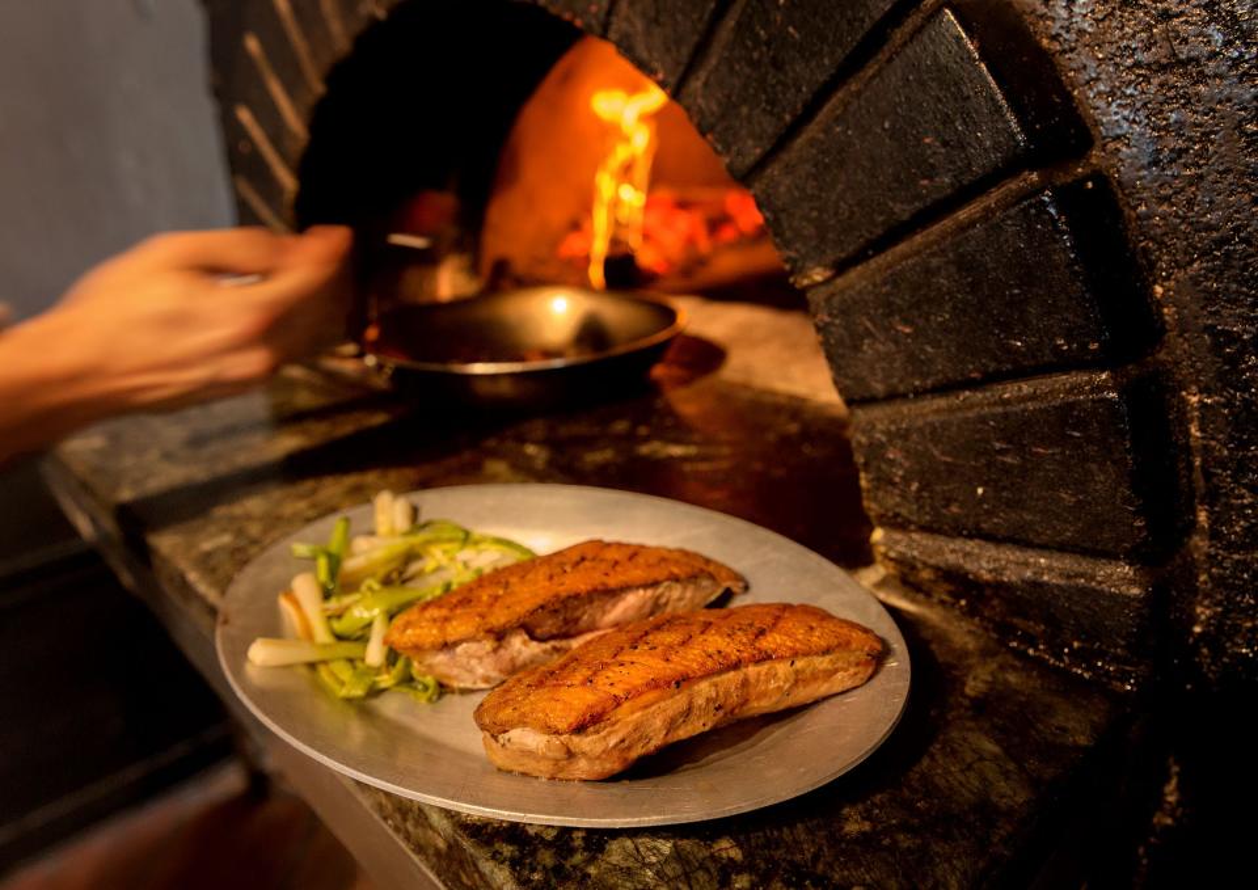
bigger (the round metal plate at x=657, y=779 or the sliced meat portion at x=668, y=686): The round metal plate
straight-line distance the stainless steel pan at x=524, y=345 to the round metal plate at x=657, y=779: 57 cm
